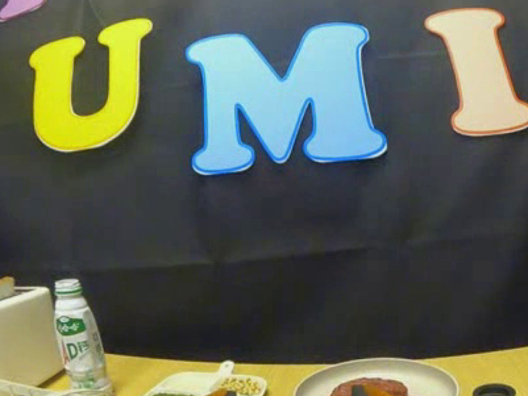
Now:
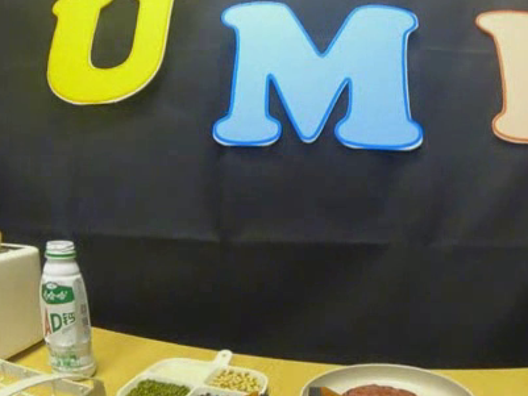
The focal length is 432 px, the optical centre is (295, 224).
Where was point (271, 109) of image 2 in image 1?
[243, 136]
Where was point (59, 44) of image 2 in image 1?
[41, 95]
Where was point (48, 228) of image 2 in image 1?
[55, 269]
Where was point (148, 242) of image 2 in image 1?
[148, 270]
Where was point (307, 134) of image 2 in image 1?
[279, 155]
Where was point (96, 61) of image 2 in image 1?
[77, 108]
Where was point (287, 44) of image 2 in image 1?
[249, 72]
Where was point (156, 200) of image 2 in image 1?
[150, 231]
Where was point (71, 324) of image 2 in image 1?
[86, 351]
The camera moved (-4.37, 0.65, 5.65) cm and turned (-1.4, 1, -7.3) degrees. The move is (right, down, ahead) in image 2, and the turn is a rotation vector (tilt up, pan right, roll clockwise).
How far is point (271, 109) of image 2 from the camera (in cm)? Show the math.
Match in image 1: (243, 136)
Lens distortion: too large to triangulate
Estimated depth ≈ 70.4 cm
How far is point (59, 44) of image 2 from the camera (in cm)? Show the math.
Match in image 1: (41, 95)
Lens distortion: too large to triangulate
Estimated depth ≈ 72.1 cm
